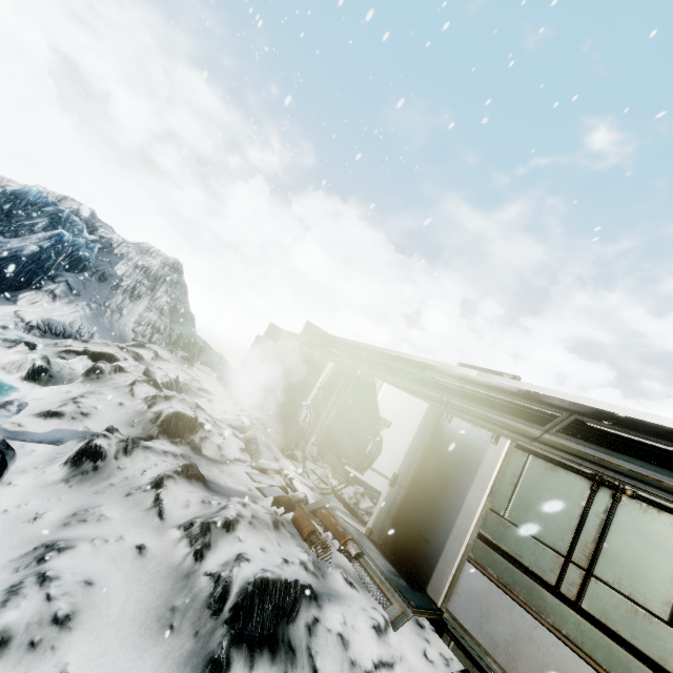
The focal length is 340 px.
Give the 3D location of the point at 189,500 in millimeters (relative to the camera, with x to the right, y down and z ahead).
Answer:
(-2055, 2291, 4715)

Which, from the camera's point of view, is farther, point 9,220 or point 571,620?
point 9,220

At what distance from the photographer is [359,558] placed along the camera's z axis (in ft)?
17.7

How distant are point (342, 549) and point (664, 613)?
400 centimetres

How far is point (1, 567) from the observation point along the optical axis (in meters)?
3.34

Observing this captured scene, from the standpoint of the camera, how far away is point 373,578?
5.03 m

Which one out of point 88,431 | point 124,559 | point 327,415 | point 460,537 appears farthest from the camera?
point 327,415

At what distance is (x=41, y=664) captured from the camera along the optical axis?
2.65 m

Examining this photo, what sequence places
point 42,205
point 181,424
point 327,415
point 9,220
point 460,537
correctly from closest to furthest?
point 460,537, point 181,424, point 327,415, point 9,220, point 42,205

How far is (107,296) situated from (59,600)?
17048 mm

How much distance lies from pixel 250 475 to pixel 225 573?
3182 millimetres

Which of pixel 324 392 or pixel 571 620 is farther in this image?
pixel 324 392

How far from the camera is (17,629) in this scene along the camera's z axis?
2736mm

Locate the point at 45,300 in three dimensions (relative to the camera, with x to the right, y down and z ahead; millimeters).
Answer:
(-12104, -1510, 14008)

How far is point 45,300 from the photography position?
14008 millimetres

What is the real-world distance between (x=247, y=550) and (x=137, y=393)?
19.6 ft

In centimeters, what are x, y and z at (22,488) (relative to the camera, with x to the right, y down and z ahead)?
(-428, 207, 459)

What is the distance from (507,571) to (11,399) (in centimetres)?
970

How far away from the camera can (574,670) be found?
3.54m

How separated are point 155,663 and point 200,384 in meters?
10.7

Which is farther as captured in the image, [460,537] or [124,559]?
[460,537]

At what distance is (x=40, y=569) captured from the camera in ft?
10.6

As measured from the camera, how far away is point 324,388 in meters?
10.3
